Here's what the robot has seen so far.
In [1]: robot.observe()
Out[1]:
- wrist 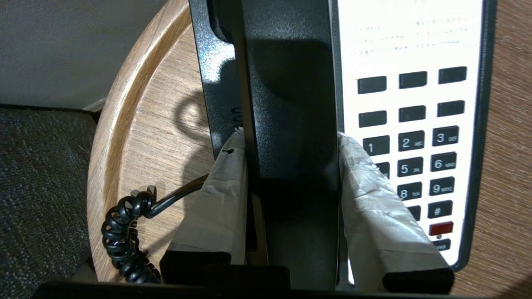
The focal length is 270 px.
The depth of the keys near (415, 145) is 15.3 centimetres.
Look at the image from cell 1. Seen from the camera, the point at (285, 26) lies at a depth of 8.2 centimetres.
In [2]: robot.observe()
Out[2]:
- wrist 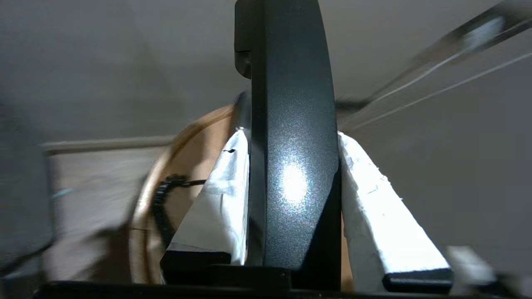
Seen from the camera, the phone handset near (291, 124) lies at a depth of 10.1 centimetres.
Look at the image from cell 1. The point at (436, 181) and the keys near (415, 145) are 2.6 centimetres apart.
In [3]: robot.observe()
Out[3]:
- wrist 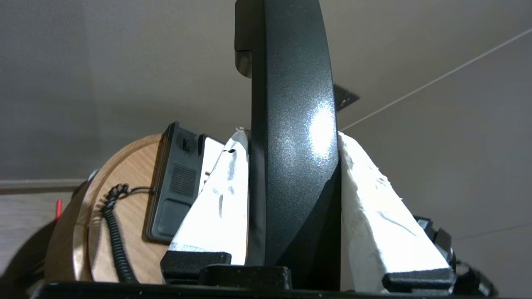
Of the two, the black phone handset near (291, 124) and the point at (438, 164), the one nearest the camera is the black phone handset near (291, 124).
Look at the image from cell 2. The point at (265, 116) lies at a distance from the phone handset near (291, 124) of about 1.0 centimetres.
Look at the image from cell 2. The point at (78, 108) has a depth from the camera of 49.5 centimetres.
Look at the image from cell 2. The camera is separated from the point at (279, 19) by 11.2 centimetres.
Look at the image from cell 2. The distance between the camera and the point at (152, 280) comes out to 32.8 centimetres.
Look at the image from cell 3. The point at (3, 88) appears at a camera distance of 40.3 centimetres.
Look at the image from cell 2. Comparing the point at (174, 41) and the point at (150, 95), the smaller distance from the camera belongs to the point at (174, 41).
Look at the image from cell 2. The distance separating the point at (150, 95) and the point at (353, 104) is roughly 64.0 centimetres.
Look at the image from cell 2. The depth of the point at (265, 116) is 10.0 centimetres.
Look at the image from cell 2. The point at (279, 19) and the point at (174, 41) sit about 31.4 centimetres from each other.
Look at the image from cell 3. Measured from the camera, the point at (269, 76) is 10.2 centimetres away.
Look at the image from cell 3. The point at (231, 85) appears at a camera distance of 58.2 centimetres.
